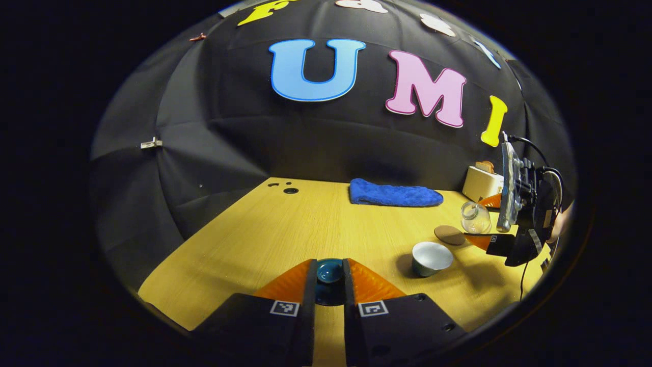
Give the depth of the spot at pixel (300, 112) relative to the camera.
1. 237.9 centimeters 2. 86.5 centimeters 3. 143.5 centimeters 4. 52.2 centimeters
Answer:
4
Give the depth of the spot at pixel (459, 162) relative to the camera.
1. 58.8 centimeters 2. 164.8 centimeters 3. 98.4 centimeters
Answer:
1
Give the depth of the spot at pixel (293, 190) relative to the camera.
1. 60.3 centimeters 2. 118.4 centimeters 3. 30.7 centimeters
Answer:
1
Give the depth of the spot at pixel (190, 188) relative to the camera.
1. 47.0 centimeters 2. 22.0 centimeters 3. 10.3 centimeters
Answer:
1
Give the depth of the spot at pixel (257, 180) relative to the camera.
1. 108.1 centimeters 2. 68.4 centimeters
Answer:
2
